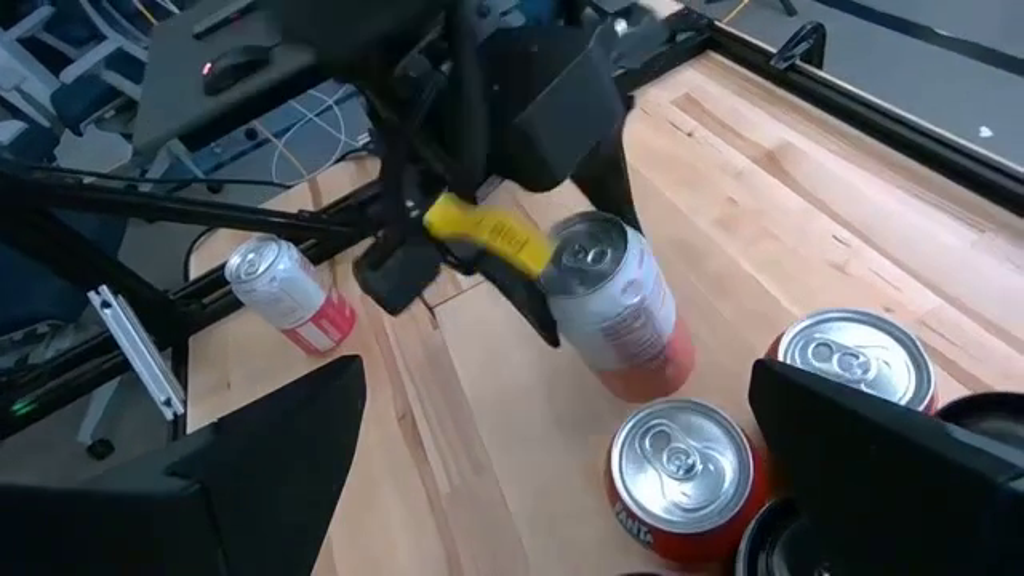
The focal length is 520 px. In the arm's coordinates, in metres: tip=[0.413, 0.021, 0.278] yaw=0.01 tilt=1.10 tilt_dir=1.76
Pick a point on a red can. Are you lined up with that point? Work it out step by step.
Red can: pixel (688, 472)
Where the gripper would land if lowered vertically: (651, 532)
Error right in the image ~ 0.017 m
Error up in the image ~ 0.021 m
Image right, in the arm's axes = (cos(yaw), sin(yaw)) = (cos(0.01), sin(0.01)) = (1.000, 0.010)
Image up, in the arm's axes = (-sin(yaw), cos(yaw)) = (-0.010, 1.000)
Move = error right * image right + error up * image up = 0.017 * (1.000, 0.010) + 0.021 * (-0.010, 1.000) = (0.017, 0.021) m
New position = tip + move = (0.413, 0.021) + (0.017, 0.021) = (0.430, 0.042) m
Length of the move = sqrt(0.017**2 + 0.021**2) = 0.027 m
Lined up (within 0.02 m)? 0.027 >= 0.02, so no
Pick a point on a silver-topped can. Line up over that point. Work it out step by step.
Silver-topped can: pixel (848, 344)
Where the gripper would land if lowered vertically: (651, 532)
Error right in the image ~ 0.092 m
Error up in the image ~ 0.066 m
Image right, in the arm's axes = (cos(yaw), sin(yaw)) = (cos(0.01), sin(0.01)) = (1.000, 0.010)
Image up, in the arm's axes = (-sin(yaw), cos(yaw)) = (-0.010, 1.000)
Move = error right * image right + error up * image up = 0.092 * (1.000, 0.010) + 0.066 * (-0.010, 1.000) = (0.091, 0.067) m
New position = tip + move = (0.413, 0.021) + (0.091, 0.067) = (0.504, 0.088) m
Length of the move = sqrt(0.091**2 + 0.067**2) = 0.113 m
Lined up before the move (within 0.02 m)? 0.113 >= 0.02, so no
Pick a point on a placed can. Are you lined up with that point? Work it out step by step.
Placed can: pixel (268, 271)
Where the gripper would land if lowered vertically: (651, 532)
Error right in the image ~ -0.292 m
Error up in the image ~ 0.240 m
Image right, in the arm's axes = (cos(yaw), sin(yaw)) = (cos(0.01), sin(0.01)) = (1.000, 0.010)
Image up, in the arm's axes = (-sin(yaw), cos(yaw)) = (-0.010, 1.000)
Move = error right * image right + error up * image up = -0.292 * (1.000, 0.010) + 0.240 * (-0.010, 1.000) = (-0.294, 0.237) m
New position = tip + move = (0.413, 0.021) + (-0.294, 0.237) = (0.119, 0.258) m
Length of the move = sqrt((-0.294)**2 + 0.237**2) = 0.378 m
Lined up (within 0.02 m)? 0.378 >= 0.02, so no
